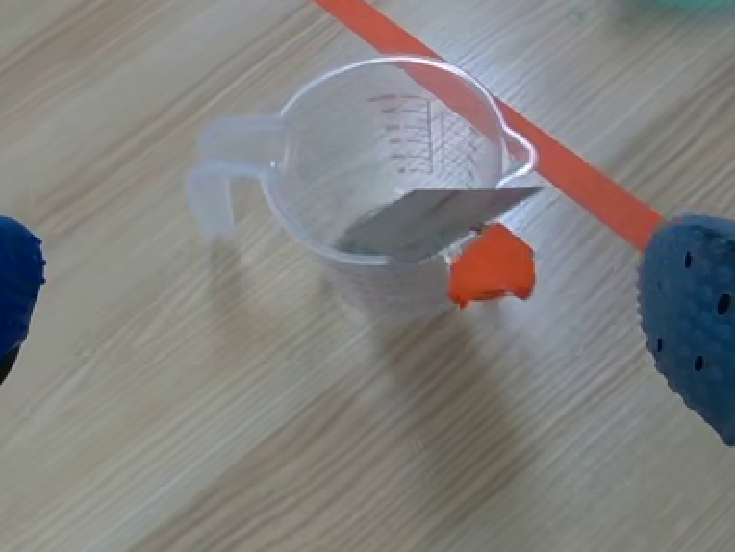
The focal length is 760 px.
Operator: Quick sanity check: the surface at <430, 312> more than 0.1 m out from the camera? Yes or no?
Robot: Yes
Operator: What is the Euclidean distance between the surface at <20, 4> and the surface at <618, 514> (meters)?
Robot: They're about 0.474 m apart.
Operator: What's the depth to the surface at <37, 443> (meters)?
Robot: Roughly 0.345 m.
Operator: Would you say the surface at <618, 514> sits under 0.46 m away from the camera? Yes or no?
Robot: Yes
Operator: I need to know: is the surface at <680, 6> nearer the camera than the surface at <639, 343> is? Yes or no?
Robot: No
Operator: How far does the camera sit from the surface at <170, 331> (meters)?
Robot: 0.362 m.
